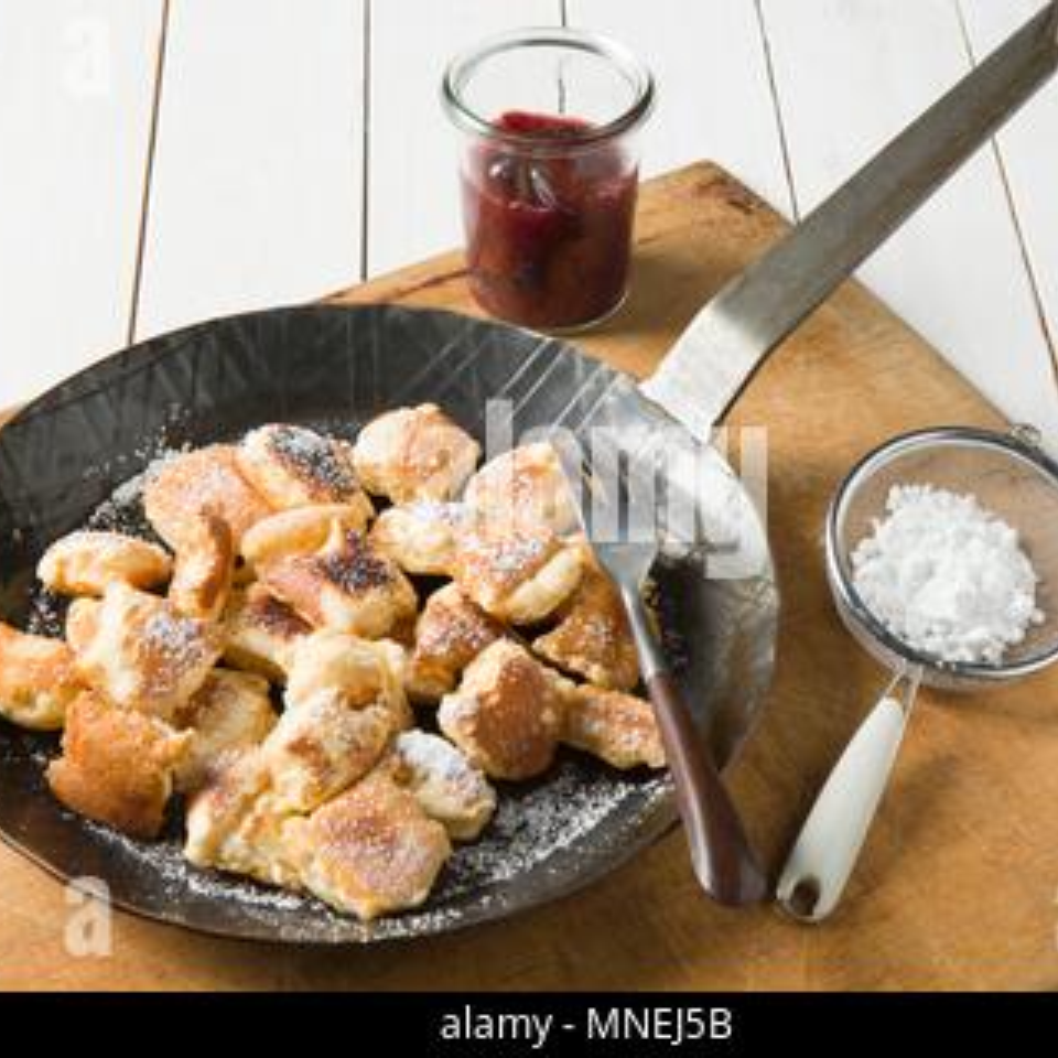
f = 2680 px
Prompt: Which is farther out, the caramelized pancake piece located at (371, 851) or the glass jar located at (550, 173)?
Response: glass jar

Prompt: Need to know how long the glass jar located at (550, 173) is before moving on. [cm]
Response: 9.9

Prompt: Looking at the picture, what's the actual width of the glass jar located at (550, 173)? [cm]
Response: 5.9

